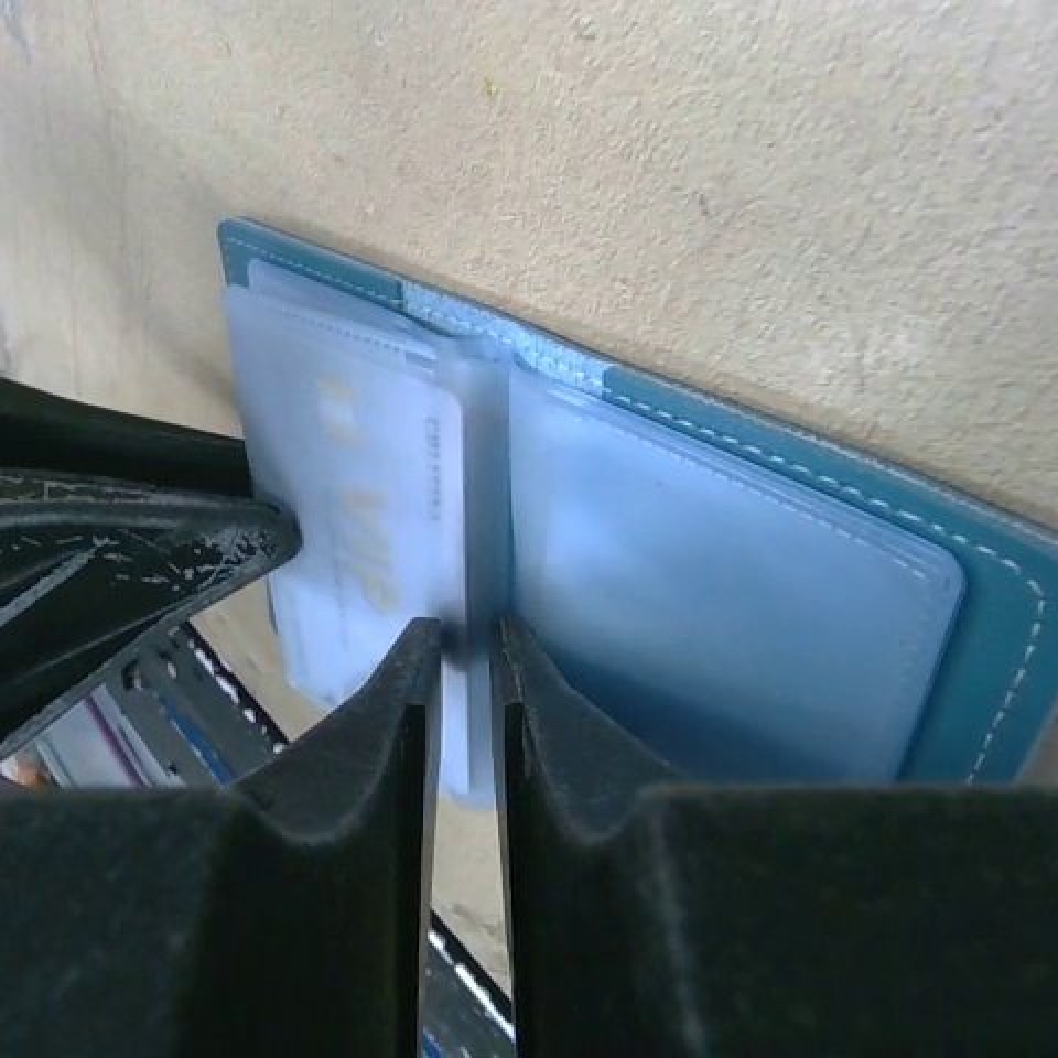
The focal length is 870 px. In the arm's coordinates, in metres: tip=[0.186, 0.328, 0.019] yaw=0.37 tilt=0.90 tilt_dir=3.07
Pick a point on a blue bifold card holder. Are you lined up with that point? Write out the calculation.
Blue bifold card holder: pixel (783, 607)
Going straight down, the gripper lands at: (504, 612)
Error right in the picture ≈ 0.054 m
Error up in the picture ≈ 0.033 m
Picture right, in the arm's axes = (cos(yaw), sin(yaw)) = (cos(0.37), sin(0.37)) = (0.932, 0.362)
Picture up, in the arm's axes = (-sin(yaw), cos(yaw)) = (-0.362, 0.932)
Move = error right × picture right + error up × picture up = 0.054 × (0.932, 0.362) + 0.033 × (-0.362, 0.932) = (0.038, 0.050) m
Goal = tip + move = (0.186, 0.328) + (0.038, 0.050) = (0.224, 0.378) m
Distance to move = √(0.038² + 0.050²) = 0.063 m
Lined up (within 0.02 m)? 0.063 ≥ 0.02, so no
